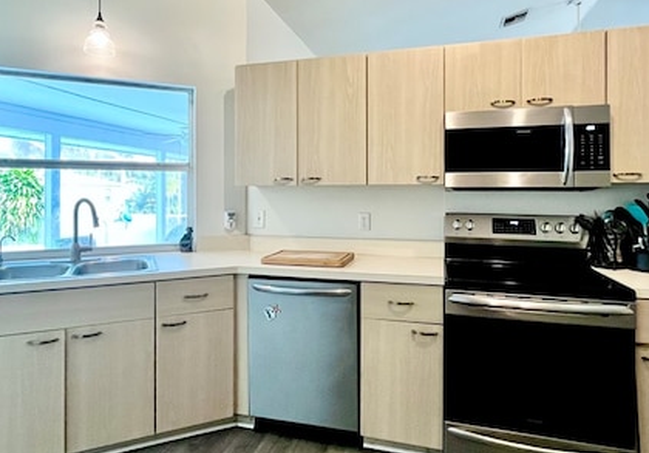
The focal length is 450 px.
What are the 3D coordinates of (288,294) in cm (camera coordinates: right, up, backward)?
(-18, -35, -226)

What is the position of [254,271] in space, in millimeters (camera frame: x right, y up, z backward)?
(-370, -238, -2347)

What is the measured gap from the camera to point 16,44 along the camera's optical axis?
8.39 feet

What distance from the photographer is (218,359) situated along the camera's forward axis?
2.36m

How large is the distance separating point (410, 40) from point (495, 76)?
2.00 meters

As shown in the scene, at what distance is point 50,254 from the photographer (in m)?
2.63

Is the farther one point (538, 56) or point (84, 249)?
point (84, 249)

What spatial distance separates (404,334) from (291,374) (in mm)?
630

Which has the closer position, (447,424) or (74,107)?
(447,424)

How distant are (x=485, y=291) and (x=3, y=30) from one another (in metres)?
2.90

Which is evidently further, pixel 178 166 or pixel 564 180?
pixel 178 166

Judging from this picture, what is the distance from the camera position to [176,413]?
2.24 metres

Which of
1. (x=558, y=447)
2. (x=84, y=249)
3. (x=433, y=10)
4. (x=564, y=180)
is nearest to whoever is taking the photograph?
(x=558, y=447)

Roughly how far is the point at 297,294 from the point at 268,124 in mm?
1043

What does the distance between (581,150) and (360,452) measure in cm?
179

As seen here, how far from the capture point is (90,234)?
8.91 ft

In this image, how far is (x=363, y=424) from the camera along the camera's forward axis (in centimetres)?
216

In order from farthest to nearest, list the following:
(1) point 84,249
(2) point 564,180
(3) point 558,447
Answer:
(1) point 84,249
(2) point 564,180
(3) point 558,447

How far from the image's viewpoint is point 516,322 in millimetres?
1861

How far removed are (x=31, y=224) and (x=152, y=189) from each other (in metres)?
0.71

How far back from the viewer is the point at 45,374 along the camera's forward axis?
195cm

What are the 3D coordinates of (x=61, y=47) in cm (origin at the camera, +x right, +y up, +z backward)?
(-155, 105, -265)

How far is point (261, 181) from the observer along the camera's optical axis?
2684mm
